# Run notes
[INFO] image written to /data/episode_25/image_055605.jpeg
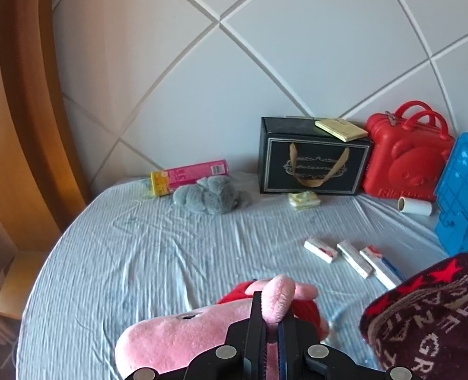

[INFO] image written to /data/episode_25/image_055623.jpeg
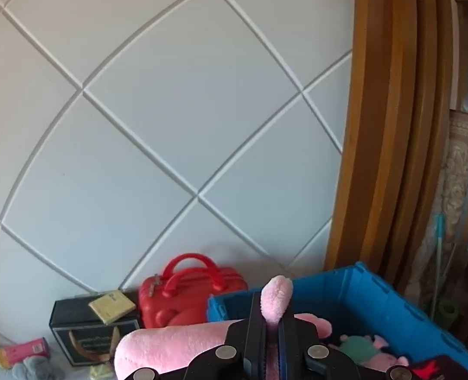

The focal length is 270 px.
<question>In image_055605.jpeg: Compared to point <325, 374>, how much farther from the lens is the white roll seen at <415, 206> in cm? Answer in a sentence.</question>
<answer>I'd say 58.6 centimetres.</answer>
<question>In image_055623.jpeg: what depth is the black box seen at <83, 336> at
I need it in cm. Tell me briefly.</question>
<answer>Close to 57.3 centimetres.</answer>
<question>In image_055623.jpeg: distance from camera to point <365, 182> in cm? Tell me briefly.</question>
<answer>78.1 centimetres, roughly.</answer>
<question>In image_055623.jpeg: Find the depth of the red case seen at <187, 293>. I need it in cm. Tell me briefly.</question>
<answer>64.2 centimetres.</answer>
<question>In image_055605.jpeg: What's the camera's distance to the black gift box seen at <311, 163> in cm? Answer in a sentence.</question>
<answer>I'd estimate 66.6 centimetres.</answer>
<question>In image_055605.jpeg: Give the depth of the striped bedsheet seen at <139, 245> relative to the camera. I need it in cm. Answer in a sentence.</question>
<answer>Its depth is about 59.7 centimetres.</answer>
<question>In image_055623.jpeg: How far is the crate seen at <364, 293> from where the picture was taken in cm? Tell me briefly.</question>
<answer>About 59.7 centimetres from the camera.</answer>
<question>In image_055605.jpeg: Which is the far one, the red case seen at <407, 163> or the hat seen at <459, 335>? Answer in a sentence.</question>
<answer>The more distant is the red case.</answer>
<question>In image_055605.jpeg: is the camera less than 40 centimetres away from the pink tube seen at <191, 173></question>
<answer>no</answer>
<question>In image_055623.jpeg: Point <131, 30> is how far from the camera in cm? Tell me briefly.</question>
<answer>Approximately 55.4 centimetres.</answer>
